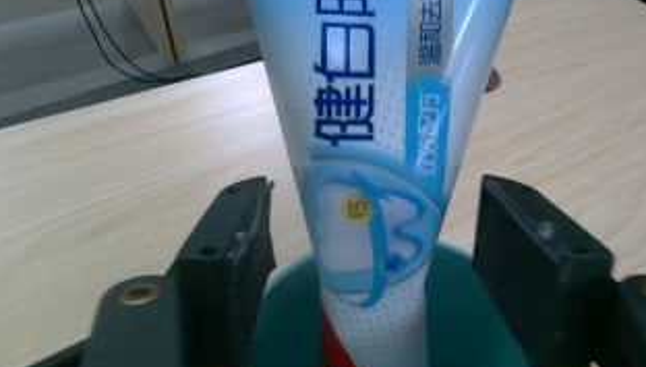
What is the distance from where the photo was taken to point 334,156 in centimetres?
6.7

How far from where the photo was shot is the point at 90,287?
0.226 meters

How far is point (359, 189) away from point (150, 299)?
1.36 inches

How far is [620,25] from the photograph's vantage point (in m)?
0.416

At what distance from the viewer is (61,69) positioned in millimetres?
1451

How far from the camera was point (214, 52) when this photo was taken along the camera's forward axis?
1.542 meters

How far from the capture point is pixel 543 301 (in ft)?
0.240

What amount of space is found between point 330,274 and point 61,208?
238mm

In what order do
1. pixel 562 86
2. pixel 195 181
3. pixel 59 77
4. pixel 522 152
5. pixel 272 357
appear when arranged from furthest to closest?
pixel 59 77, pixel 562 86, pixel 522 152, pixel 195 181, pixel 272 357

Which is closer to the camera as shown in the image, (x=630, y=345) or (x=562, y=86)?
(x=630, y=345)

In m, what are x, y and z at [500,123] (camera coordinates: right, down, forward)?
(0.126, -0.043, 0.317)

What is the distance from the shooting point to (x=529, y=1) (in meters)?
0.440

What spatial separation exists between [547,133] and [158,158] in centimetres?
26.4

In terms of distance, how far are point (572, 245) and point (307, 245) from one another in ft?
0.603

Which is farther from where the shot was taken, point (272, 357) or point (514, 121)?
point (514, 121)

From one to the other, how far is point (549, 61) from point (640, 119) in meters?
0.085

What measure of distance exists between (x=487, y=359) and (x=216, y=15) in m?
1.733

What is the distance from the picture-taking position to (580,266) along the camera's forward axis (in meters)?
0.068

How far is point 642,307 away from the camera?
61 millimetres

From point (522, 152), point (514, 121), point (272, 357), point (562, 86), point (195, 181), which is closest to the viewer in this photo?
point (272, 357)

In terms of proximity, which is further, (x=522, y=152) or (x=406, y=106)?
(x=522, y=152)

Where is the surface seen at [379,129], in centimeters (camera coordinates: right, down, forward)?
(0.8, -0.8, 6.6)

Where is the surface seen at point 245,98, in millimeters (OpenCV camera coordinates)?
(-56, -61, 327)
